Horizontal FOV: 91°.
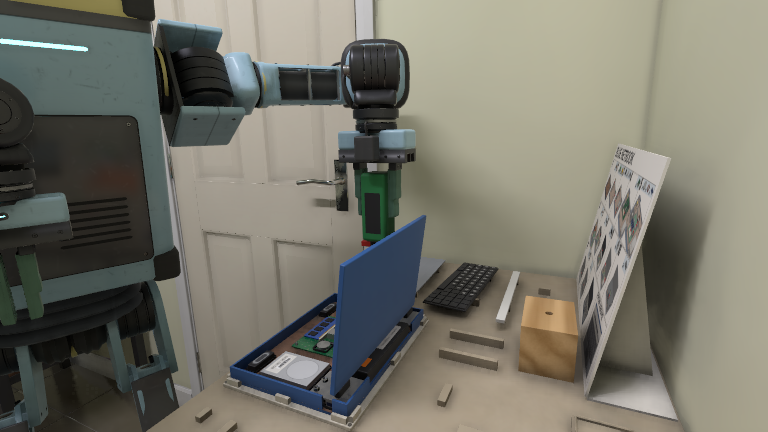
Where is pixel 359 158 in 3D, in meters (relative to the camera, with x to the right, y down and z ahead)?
(-0.035, -0.083, 0.550)

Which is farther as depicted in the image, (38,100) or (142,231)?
(142,231)

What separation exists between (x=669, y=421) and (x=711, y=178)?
280 millimetres

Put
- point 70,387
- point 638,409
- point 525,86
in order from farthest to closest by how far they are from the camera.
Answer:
point 70,387, point 525,86, point 638,409

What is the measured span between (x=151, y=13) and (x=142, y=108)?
5.24 inches

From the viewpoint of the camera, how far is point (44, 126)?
0.50 metres

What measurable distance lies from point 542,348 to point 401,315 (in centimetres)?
21.2

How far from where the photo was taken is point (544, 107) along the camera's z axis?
0.83 meters

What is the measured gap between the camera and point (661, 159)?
411 mm

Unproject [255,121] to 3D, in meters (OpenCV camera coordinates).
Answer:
(-0.401, -0.295, 1.184)

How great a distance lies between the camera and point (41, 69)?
0.48 m

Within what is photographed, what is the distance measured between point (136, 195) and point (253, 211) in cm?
66.9

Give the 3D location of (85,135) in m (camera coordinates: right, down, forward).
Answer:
(-0.418, -0.113, 0.532)

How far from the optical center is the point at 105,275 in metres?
0.61

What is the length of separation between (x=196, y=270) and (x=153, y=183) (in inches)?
37.18

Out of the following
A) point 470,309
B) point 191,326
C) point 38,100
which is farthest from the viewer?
point 191,326

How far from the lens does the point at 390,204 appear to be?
1.911 feet

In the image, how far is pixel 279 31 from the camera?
42.75 inches

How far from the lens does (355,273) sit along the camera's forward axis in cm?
42.3

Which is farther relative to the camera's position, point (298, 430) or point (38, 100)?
point (38, 100)

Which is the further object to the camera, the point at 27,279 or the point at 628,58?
the point at 628,58

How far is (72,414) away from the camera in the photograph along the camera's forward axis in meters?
1.63

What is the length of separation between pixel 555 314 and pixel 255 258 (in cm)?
102.4
